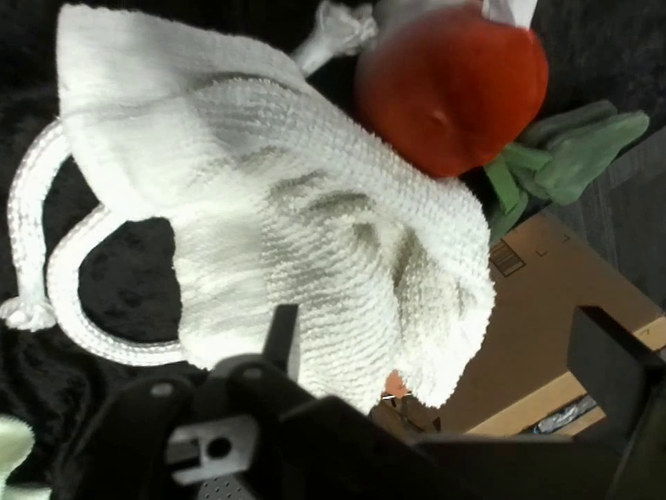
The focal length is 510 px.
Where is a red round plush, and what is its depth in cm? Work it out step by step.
Position in the image: (449, 91)
Endpoints: (354, 88), (547, 88)
Size in pixels = 547 - 354 = 193 px
Physical size ≈ 7.6 cm
Distance = focal length × physical size / size in pixels = 510 × 7.6 / 193 = 20.1 cm
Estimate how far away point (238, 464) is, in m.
0.12
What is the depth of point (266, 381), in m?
0.11
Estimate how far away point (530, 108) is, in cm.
19.8
